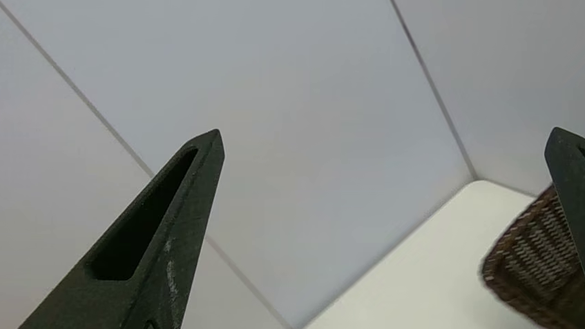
> Is point (x=258, y=56) nearer the camera than point (x=543, y=310), or is it the reverse?
Point (x=543, y=310).
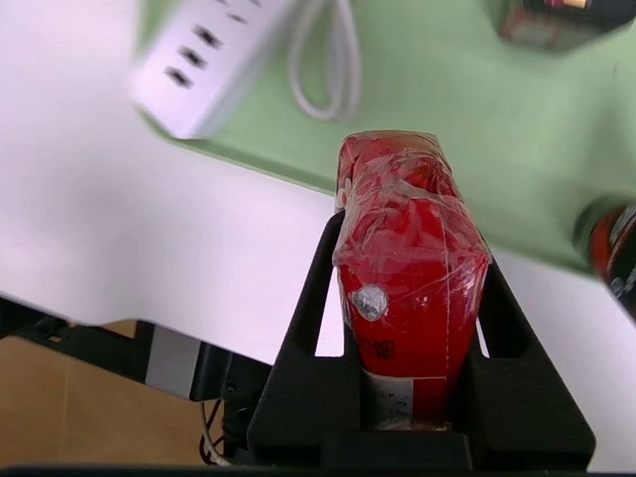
> Is point (x=558, y=105) nearer the camera than point (x=190, y=379), or is it the reverse?
Point (x=558, y=105).
